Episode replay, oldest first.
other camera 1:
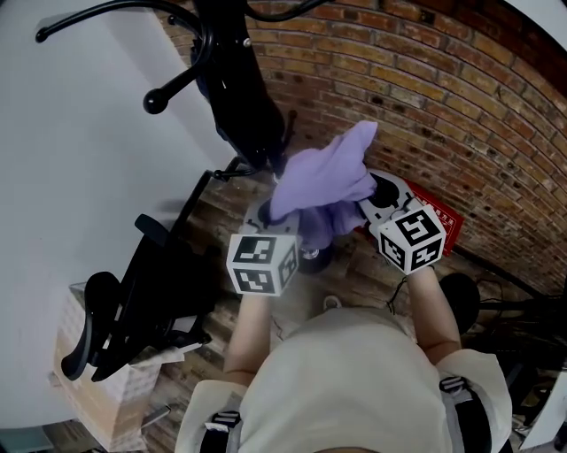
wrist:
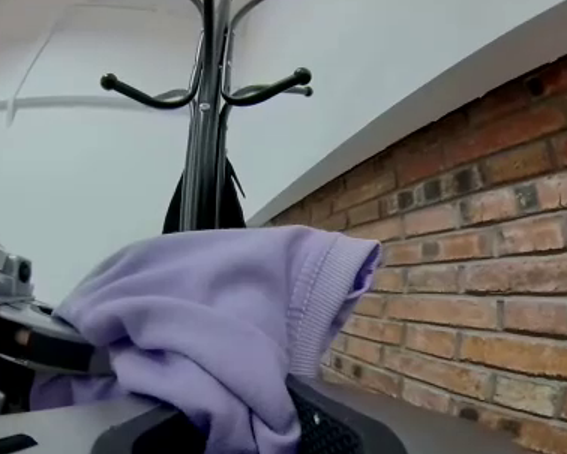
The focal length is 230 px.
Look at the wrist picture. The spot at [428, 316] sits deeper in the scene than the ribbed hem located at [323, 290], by 282 millimeters.
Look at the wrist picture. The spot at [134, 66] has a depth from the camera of 1117 millimeters.
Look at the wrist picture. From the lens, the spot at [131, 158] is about 1038 millimeters away.
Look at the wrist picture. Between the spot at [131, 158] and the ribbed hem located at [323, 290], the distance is 1305 millimeters.
